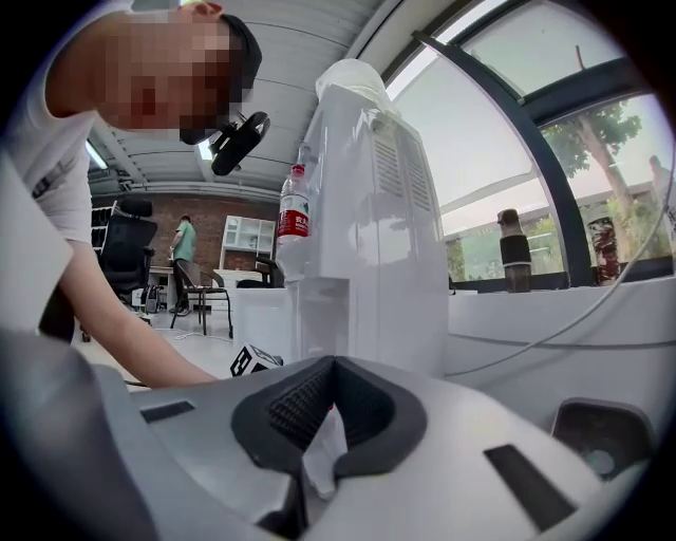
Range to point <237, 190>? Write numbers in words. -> Two hundred eighty-five centimetres.
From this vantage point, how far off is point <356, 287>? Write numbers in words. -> Nineteen centimetres.
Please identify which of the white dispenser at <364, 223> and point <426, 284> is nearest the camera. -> The white dispenser at <364, 223>.
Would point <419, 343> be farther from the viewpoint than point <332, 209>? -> Yes.
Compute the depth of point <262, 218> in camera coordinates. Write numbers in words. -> Three hundred twenty-eight centimetres.
